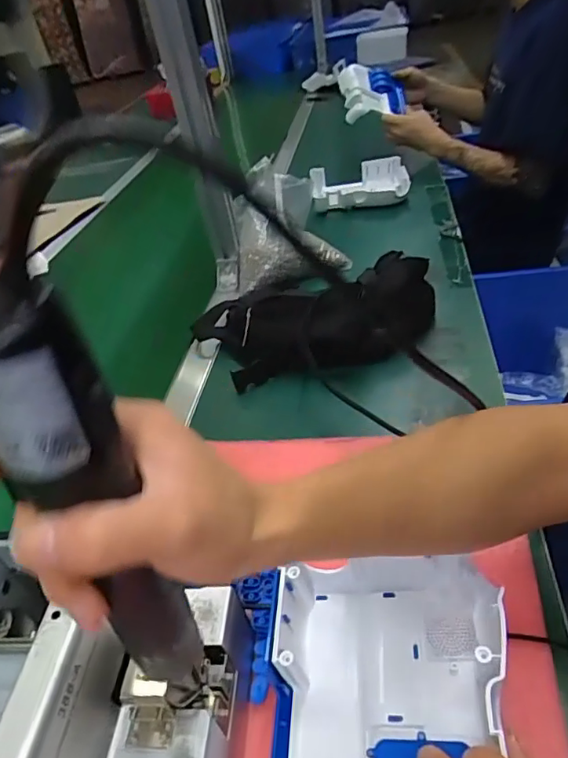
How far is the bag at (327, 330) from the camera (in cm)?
66.0
